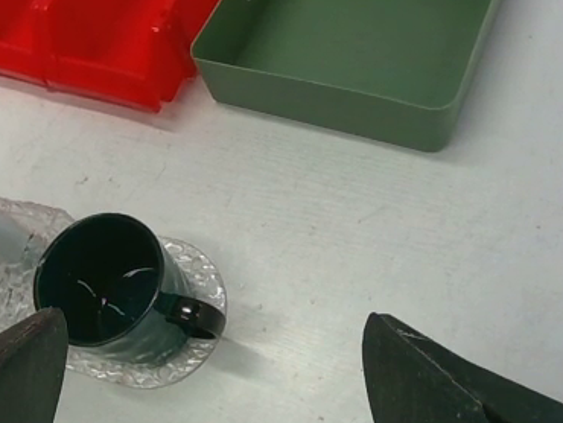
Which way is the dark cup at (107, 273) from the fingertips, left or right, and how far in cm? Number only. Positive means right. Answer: -8.2
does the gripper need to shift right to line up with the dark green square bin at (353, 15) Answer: yes
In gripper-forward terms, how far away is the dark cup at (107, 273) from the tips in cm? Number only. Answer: 18.7
